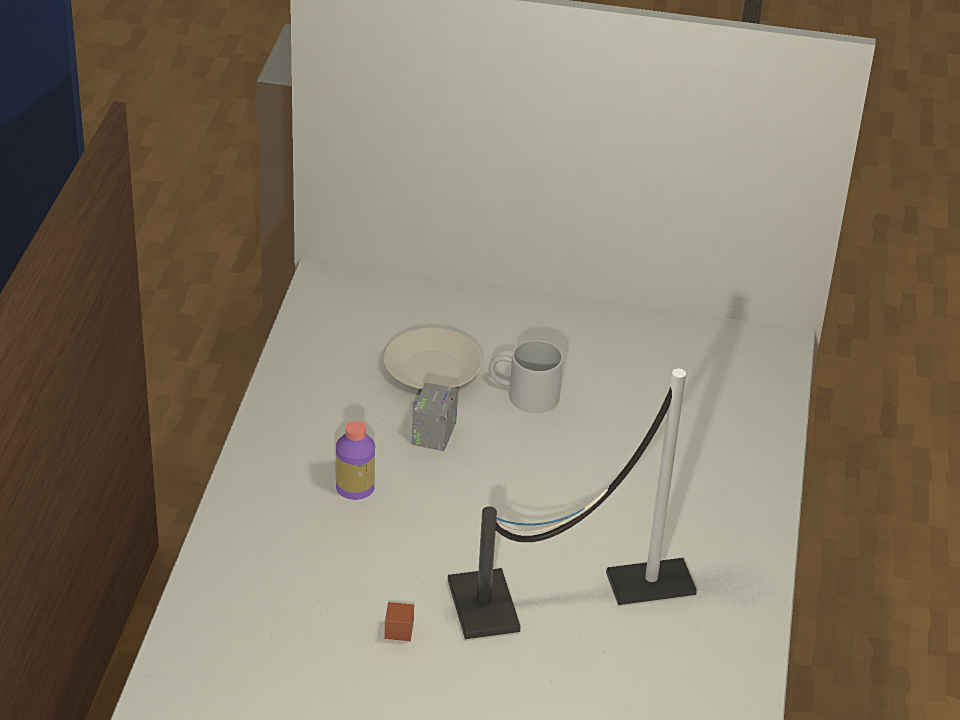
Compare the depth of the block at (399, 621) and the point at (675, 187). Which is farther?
the point at (675, 187)
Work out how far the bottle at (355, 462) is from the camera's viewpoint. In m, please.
3.09m
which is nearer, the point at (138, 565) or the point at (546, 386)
the point at (546, 386)
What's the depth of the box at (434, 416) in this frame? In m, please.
3.19m
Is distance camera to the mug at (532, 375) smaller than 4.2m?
yep
